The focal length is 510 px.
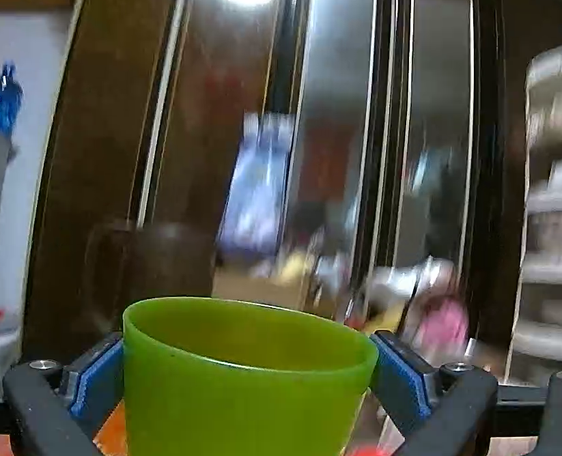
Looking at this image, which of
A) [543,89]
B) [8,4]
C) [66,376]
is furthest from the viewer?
[8,4]

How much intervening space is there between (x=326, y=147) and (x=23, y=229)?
4.020ft

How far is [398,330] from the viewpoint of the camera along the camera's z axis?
84.7 centimetres

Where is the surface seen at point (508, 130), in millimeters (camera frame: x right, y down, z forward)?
(693, -293, 1418)

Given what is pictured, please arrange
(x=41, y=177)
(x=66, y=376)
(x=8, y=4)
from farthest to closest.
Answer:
(x=8, y=4) > (x=41, y=177) > (x=66, y=376)

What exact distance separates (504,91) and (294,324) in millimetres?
1518

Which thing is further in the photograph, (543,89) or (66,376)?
(543,89)

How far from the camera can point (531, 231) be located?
696 mm

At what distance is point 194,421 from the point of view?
101 millimetres

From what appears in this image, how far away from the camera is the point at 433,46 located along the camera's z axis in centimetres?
143.9

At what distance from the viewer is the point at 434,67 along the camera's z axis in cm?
143.4

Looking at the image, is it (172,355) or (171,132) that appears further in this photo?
(171,132)

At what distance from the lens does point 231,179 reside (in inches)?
53.87

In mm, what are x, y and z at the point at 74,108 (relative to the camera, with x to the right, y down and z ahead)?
(-594, -344, 1356)

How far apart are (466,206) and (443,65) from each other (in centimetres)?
43.0

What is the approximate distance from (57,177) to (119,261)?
74.7cm

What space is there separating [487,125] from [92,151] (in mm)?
1155

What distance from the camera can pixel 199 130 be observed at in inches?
54.24

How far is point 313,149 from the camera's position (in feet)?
4.599

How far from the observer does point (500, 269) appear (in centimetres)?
139.6

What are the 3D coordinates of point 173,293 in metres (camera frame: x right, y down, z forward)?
(-0.152, 0.093, 0.712)

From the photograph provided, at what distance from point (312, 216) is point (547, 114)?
0.787m

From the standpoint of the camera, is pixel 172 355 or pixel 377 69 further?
pixel 377 69
